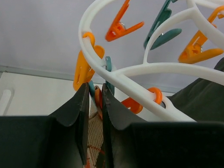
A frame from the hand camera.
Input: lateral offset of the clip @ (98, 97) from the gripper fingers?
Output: 0.003 m right
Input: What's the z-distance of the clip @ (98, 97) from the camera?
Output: 0.135 m
